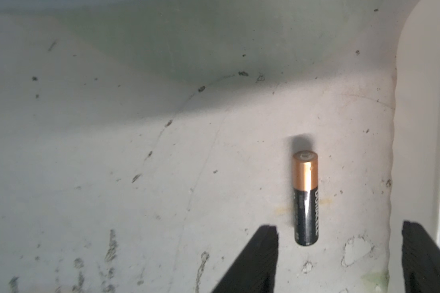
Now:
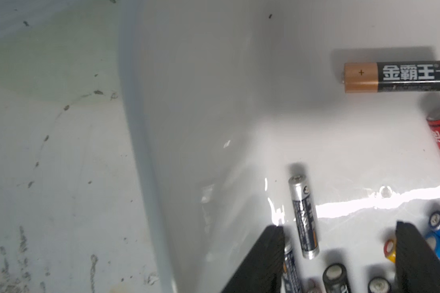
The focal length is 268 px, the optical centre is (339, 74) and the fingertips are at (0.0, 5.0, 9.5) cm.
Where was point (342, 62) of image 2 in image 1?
out of view
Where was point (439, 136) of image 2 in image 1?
out of view
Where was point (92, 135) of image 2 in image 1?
[227, 119]
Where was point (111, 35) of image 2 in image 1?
[270, 15]
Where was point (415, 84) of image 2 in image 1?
out of view
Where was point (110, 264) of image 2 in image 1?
[223, 260]
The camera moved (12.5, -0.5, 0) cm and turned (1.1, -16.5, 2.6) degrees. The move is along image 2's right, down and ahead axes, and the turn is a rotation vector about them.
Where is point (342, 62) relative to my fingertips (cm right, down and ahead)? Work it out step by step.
Same point in image 1: out of view, so can't triangulate
Estimated depth ≈ 13.6 cm
Right of the camera = (x − centre x) × depth / focal length = (342 − 339) × 13.6 / 268 = 0.2 cm
Down from the camera = (y − centre y) × depth / focal length = (62 − 74) × 13.6 / 268 = -0.6 cm
Offset = (right, down, depth) − fingertips = (0.2, -0.6, 13.6) − (0.0, 5.0, 9.5) = (0.2, -5.6, 4.1) cm
Is that point where the fingertips would close? no
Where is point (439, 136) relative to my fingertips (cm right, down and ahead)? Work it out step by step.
Same point in image 1: out of view, so can't triangulate
Estimated depth ≈ 13.2 cm
Right of the camera ≈ 4.9 cm
Down from the camera ≈ 2.8 cm
Offset = (right, down, depth) − fingertips = (4.9, 2.8, 13.2) − (0.0, 5.0, 9.5) = (4.9, -2.2, 3.7) cm
Is that point where the fingertips would close? no
